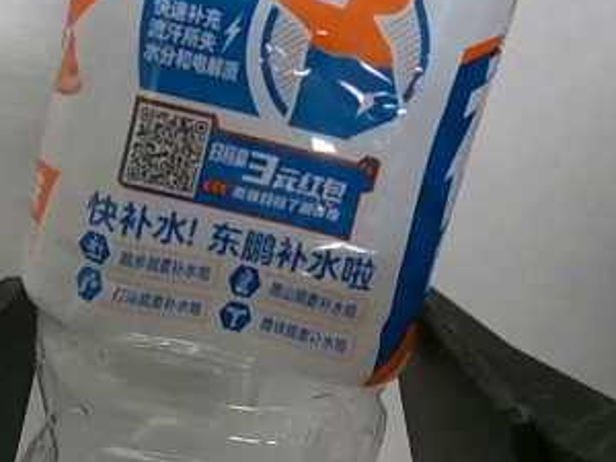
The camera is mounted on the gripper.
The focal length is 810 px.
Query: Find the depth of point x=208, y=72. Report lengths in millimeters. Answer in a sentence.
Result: Point x=208, y=72 has a depth from the camera of 108 millimeters.
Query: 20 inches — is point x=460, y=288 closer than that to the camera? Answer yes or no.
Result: yes
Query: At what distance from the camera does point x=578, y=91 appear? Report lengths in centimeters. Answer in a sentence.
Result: In camera coordinates, point x=578, y=91 has a depth of 21.7 centimeters.
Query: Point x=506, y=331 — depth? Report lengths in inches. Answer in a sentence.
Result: Point x=506, y=331 appears at a camera distance of 9.4 inches.
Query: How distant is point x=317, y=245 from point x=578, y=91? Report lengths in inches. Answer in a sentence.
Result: The estimated distance from point x=317, y=245 to point x=578, y=91 is 5.1 inches.
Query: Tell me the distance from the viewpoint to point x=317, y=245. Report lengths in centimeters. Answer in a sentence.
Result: From where the picture was taken, point x=317, y=245 is about 11.7 centimeters away.
